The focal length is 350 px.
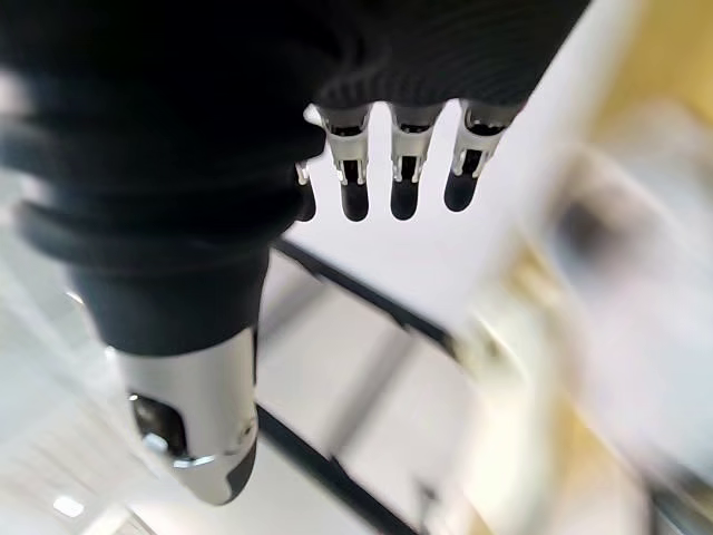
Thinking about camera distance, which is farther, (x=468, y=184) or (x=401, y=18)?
(x=468, y=184)

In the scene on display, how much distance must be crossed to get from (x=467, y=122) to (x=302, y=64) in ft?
0.277

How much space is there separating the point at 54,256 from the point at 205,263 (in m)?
0.020

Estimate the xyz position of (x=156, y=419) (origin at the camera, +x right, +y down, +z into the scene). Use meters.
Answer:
(-0.033, 0.024, 0.062)

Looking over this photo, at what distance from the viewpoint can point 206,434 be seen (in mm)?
68

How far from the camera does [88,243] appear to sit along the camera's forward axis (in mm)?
46

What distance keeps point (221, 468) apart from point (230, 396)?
19 mm

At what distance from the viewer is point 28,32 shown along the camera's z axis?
35mm

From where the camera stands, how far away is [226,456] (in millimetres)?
72

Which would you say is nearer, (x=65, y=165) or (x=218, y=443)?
(x=65, y=165)

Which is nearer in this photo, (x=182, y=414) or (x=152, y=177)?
(x=152, y=177)

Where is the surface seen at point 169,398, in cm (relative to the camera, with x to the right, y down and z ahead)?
(-3.0, 2.0, 6.1)

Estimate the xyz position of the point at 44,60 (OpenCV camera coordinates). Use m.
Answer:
(-0.031, -0.023, 0.036)

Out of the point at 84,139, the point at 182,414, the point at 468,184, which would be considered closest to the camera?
the point at 84,139

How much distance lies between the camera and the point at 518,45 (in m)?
0.061

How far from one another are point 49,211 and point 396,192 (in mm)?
163

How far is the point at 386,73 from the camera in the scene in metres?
0.063

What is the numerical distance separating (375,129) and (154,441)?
48.0cm

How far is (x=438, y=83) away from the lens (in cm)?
6.8

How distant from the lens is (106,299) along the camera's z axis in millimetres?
52

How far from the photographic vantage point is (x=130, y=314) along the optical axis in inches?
2.06

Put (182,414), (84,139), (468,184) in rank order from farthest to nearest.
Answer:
(468,184) > (182,414) > (84,139)

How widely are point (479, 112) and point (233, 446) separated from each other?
11.0 cm
